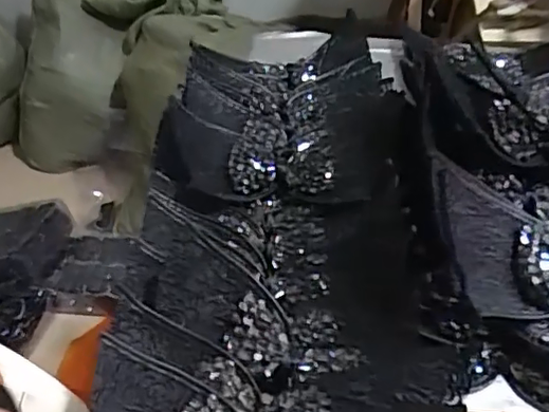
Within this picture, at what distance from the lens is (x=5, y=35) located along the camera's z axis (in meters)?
1.64

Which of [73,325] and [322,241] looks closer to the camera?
[322,241]

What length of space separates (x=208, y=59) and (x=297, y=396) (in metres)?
0.39

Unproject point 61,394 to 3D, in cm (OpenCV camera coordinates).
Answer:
(-16.0, 14.2, 44.9)

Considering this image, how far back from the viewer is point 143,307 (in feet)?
1.29

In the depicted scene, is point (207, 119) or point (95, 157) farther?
point (95, 157)

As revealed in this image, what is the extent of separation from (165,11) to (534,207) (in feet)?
3.90

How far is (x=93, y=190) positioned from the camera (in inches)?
63.54

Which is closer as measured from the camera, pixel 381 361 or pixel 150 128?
pixel 381 361

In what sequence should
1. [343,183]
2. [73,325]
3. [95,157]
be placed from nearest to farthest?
[343,183]
[73,325]
[95,157]

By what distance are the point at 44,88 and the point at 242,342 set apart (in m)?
1.40

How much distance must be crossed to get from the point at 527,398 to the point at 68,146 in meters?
1.47

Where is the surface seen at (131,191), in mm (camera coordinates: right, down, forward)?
(-377, -37, 1584)

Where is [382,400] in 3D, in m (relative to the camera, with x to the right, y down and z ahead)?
(0.061, 0.112, 0.362)

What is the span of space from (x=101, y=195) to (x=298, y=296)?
126.2 centimetres

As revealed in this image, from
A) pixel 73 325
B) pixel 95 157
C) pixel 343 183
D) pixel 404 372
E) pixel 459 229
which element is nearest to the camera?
pixel 404 372

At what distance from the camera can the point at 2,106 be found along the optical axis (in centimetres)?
163.4

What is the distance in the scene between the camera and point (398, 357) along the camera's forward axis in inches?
14.81

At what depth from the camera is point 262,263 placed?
0.47m

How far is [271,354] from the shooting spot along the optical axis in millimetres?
392

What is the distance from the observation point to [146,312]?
39.3 centimetres

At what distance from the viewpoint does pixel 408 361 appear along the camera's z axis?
1.212ft

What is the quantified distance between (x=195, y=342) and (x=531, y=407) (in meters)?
0.22
